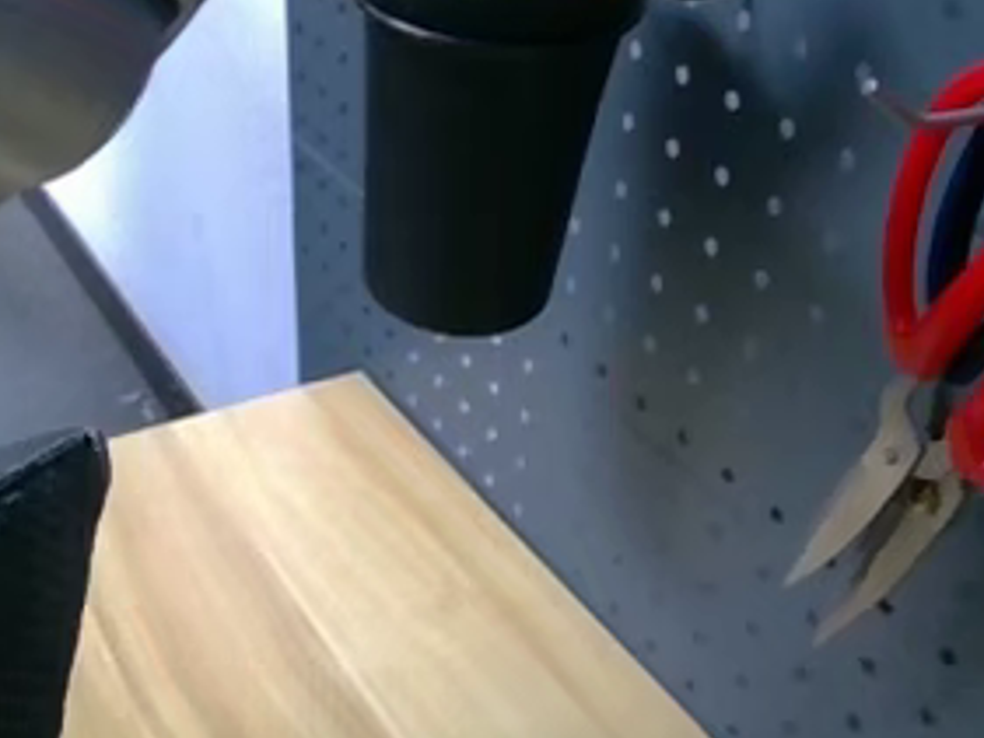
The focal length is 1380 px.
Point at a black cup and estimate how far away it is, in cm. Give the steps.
Position in the image: (488, 82)
Endpoints: (369, 106), (597, 106)
Span in the image = 597 - 369 = 228 px
True span ≈ 6.2 cm
Depth = focal length × true span / span in the image = 1380 × 6.2 / 228 = 37.5 cm
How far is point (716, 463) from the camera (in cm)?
48.0
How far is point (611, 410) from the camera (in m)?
0.538
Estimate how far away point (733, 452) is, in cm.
47.0
